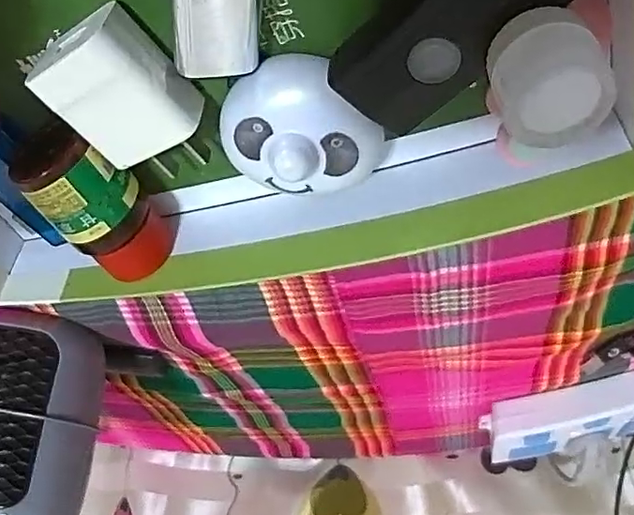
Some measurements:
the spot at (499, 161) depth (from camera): 16.5cm
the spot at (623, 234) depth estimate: 21.5cm
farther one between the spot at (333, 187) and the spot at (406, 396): the spot at (406, 396)
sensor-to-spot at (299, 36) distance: 14.2cm
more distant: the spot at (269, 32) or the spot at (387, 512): the spot at (387, 512)
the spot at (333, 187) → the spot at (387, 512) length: 36.4cm
